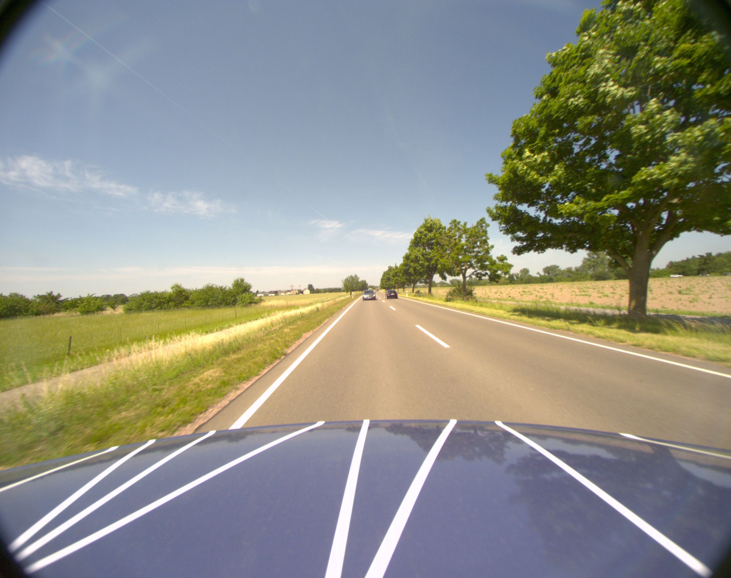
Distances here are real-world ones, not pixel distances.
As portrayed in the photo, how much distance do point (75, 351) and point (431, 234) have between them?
36.4 metres

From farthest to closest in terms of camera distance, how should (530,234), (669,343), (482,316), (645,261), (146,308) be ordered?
1. (146,308)
2. (482,316)
3. (530,234)
4. (645,261)
5. (669,343)

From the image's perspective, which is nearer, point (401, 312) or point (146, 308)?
point (401, 312)

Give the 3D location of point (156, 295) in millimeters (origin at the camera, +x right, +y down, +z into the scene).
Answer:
(-39143, 659, 47770)

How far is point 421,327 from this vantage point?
10844mm

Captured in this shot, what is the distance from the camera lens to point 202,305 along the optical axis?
47.2m

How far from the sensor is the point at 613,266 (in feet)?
31.4

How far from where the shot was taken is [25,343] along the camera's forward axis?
602 inches

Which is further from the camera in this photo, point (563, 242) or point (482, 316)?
point (482, 316)

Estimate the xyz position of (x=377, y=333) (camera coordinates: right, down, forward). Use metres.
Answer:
(0.40, 1.56, 9.70)

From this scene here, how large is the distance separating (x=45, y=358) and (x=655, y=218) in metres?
24.6

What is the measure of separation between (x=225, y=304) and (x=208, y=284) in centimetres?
522

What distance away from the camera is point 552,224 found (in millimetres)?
11970

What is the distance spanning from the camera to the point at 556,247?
12.6 meters

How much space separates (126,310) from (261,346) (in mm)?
55956

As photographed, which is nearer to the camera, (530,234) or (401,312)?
(530,234)

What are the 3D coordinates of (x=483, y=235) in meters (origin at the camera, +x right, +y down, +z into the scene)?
(9.91, -4.77, 21.87)

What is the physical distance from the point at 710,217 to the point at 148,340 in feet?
82.4

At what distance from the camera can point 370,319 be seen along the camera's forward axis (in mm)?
14169

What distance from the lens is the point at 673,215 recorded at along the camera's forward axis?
24.9 feet

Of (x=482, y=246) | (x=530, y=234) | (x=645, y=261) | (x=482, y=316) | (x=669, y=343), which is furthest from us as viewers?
(x=482, y=246)

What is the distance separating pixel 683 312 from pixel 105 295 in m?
85.0

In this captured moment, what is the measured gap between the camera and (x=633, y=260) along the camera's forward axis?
29.5 ft
